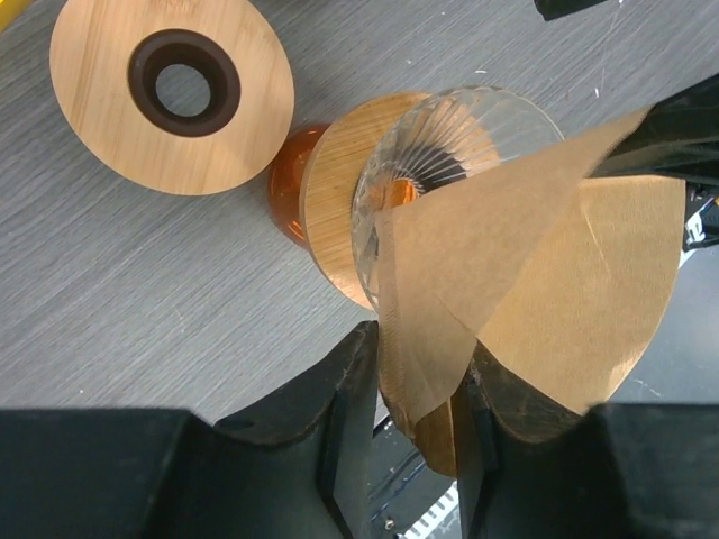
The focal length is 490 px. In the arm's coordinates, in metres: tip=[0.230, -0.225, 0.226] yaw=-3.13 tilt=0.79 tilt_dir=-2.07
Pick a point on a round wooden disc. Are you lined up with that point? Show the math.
Round wooden disc: pixel (197, 154)
Where the gripper would land if lowered vertically: (341, 284)
Gap right in the image ≈ -0.048 m
Gap up in the image ≈ 0.058 m
Image right, in the arm's axes = (cos(yaw), sin(yaw)) = (cos(-3.13), sin(-3.13)) = (-1.000, -0.012)
Image up, in the arm's axes = (-sin(yaw), cos(yaw)) = (0.012, -1.000)
Move = gap right × image right + gap up × image up = -0.048 × (-1.000, -0.012) + 0.058 × (0.012, -1.000) = (0.049, -0.057) m
New position = tip + move = (0.230, -0.225) + (0.049, -0.057) = (0.279, -0.282) m
Length of the move = √(0.049² + (-0.057)²) = 0.075 m
Lined up (within 0.02 m)? 0.075 ≥ 0.02, so no
